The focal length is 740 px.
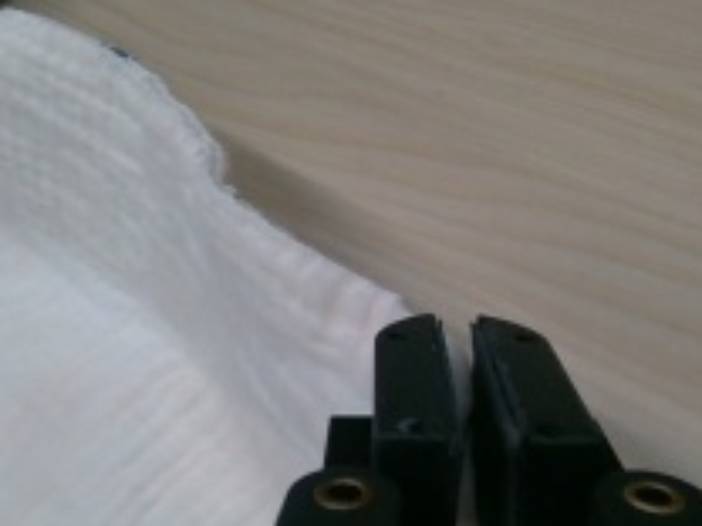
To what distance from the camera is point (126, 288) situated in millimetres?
232

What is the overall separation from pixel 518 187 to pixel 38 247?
0.531 feet

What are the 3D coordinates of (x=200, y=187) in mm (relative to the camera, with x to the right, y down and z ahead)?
(-37, -19, 187)

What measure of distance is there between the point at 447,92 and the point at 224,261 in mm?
124

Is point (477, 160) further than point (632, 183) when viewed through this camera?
Yes

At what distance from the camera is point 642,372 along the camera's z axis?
0.176 m

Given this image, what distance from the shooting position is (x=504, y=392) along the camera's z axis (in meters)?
0.084

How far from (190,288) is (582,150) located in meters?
0.127

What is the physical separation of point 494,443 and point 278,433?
10.1 centimetres

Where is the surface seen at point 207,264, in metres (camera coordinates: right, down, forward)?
(-0.036, 0.001, 0.188)

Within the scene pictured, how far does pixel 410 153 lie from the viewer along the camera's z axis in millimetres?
250

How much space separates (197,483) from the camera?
18.6cm

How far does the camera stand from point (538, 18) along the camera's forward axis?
28.0cm

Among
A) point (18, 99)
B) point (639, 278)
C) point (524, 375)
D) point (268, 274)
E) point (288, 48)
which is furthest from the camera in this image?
point (288, 48)

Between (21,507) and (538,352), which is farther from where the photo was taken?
(21,507)

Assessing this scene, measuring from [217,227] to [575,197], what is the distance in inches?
4.22

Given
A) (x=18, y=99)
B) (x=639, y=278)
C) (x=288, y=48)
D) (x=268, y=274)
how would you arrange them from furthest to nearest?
1. (x=288, y=48)
2. (x=18, y=99)
3. (x=639, y=278)
4. (x=268, y=274)

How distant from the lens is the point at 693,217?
0.664ft

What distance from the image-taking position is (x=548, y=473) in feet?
0.236

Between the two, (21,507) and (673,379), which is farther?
(21,507)

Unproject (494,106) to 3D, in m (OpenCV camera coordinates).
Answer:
(0.050, -0.054, 0.255)

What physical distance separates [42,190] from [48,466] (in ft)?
0.307

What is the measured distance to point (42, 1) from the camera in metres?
0.402
